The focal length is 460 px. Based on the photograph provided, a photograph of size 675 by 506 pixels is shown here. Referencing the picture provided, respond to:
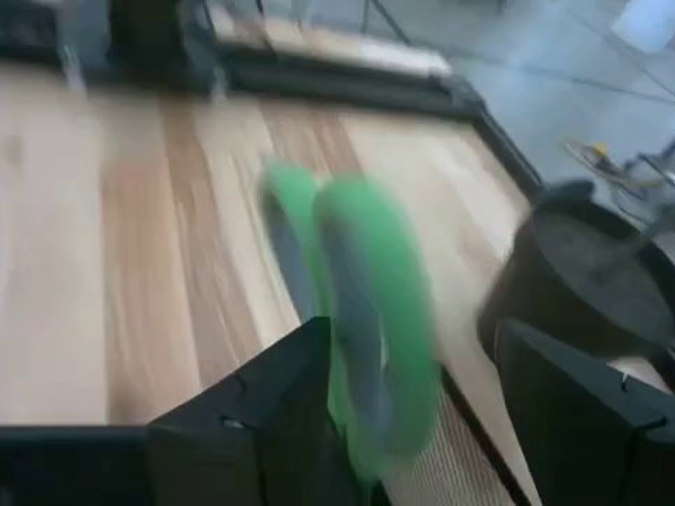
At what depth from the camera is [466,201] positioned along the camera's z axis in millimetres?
444

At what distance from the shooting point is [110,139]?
346mm

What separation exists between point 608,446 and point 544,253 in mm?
236

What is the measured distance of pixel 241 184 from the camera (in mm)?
357

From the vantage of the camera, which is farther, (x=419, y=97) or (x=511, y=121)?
(x=511, y=121)

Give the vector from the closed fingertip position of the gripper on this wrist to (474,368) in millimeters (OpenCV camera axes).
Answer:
(76, 61, 201)

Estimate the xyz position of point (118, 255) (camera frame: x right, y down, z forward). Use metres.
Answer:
(-0.130, 0.001, 0.283)

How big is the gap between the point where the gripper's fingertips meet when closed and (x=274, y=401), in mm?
50

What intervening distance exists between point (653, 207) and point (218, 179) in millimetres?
3129

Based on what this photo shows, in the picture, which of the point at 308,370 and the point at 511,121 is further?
the point at 511,121

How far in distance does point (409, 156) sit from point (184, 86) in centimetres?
21.9

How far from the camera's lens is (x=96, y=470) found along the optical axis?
0.038m

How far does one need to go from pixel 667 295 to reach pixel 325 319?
0.285 meters

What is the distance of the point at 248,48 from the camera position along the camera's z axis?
46.6 cm

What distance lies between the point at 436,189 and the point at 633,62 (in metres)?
4.798

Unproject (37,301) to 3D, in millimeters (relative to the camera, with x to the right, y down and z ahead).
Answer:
(-156, 25, 250)

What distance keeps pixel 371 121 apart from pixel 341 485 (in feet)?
1.216

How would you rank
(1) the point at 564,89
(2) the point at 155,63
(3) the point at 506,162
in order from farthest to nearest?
(1) the point at 564,89 → (3) the point at 506,162 → (2) the point at 155,63

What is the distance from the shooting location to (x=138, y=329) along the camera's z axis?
256mm

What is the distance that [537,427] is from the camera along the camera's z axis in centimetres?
8.2

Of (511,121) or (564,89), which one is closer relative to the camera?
(511,121)

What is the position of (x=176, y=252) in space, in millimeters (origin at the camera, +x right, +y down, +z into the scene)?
(-101, 0, 298)

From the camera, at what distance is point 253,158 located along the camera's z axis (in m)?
0.384

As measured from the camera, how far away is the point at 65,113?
0.349m

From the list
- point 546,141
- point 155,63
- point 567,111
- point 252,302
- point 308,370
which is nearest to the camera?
point 308,370

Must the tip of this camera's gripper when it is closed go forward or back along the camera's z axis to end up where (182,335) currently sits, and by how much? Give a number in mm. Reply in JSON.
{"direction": "forward", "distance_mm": 154}

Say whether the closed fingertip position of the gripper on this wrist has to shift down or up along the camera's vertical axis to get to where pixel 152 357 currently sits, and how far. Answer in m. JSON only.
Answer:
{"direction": "down", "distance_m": 0.036}
